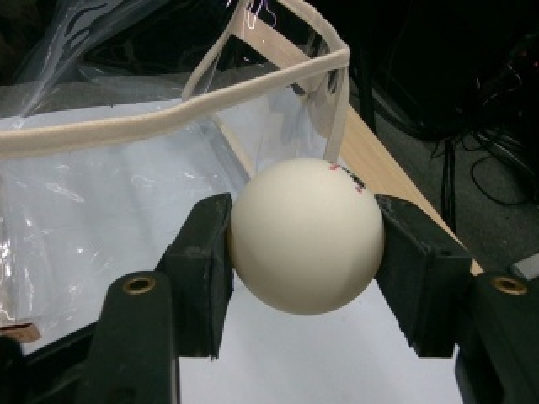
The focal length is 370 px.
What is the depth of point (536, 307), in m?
0.062
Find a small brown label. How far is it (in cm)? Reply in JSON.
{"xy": [24, 332], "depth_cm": 23.0}
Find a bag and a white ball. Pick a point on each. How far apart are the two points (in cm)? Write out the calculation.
Bag: at (162, 95), depth ≈ 42.4 cm
White ball: at (305, 234), depth ≈ 8.3 cm
Offset across the image ≈ 18.9 cm
Depth offset = 42.4 − 8.3 = 34.1 cm
Straight-line distance = √(offset across the image² + depth offset²) = √(18.9² + 34.1²) = 39.0 cm
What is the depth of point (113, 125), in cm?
13.1
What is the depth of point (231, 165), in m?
0.415
